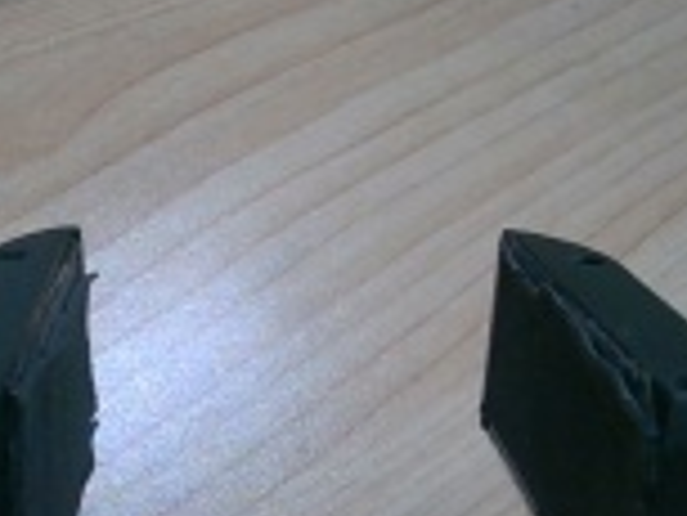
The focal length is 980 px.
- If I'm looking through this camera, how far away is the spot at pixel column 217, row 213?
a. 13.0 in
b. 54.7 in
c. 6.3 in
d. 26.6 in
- c.
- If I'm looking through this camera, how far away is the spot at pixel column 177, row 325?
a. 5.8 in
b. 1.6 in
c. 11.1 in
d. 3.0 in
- a.
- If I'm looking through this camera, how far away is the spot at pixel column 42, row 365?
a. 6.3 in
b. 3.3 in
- b.
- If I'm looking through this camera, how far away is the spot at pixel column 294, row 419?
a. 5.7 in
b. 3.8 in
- a.
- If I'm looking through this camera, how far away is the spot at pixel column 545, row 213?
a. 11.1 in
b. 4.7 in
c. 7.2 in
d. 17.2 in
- c.
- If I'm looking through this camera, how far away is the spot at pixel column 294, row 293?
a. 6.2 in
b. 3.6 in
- a.
